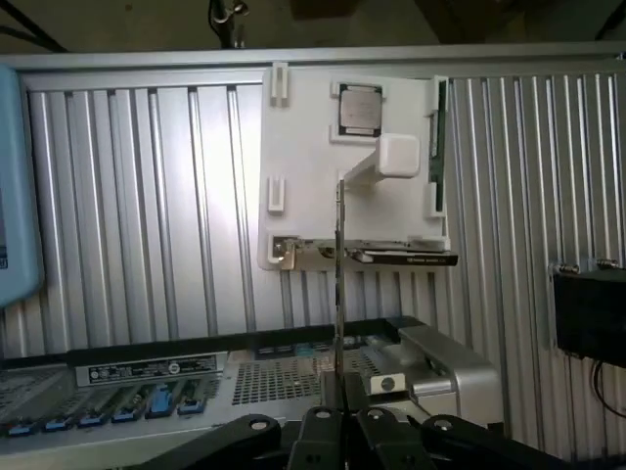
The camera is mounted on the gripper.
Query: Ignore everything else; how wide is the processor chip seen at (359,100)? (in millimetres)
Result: 43 millimetres
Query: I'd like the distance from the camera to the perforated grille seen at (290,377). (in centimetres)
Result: 30.1 centimetres
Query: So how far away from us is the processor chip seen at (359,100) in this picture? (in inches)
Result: 15.4 inches
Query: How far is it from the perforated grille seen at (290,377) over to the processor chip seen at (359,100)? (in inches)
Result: 10.8 inches
